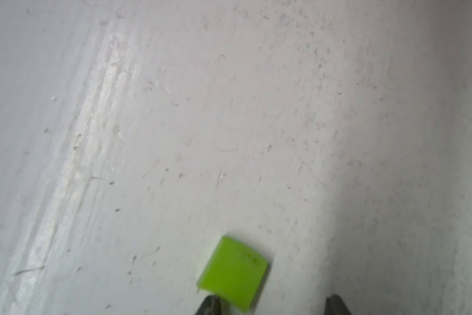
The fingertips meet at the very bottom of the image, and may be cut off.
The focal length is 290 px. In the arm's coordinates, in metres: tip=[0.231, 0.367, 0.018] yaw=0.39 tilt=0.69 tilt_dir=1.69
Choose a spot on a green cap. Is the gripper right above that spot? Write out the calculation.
Green cap: at (233, 274)
Where the gripper would land: (268, 304)
Gap right in the picture ≈ -0.013 m
Gap up in the picture ≈ 0.011 m
Picture right, in the arm's axes = (cos(yaw), sin(yaw)) = (cos(0.39), sin(0.39)) = (0.925, 0.380)
Picture up, in the arm's axes = (-sin(yaw), cos(yaw)) = (-0.380, 0.925)
Move = gap right × picture right + gap up × picture up = -0.013 × (0.925, 0.380) + 0.011 × (-0.380, 0.925) = (-0.016, 0.005) m
New position = tip + move = (0.231, 0.367) + (-0.016, 0.005) = (0.215, 0.372) m
Distance to move = √((-0.016)² + 0.005²) = 0.017 m
Lined up (within 0.02 m)? 0.017 < 0.02, so yes
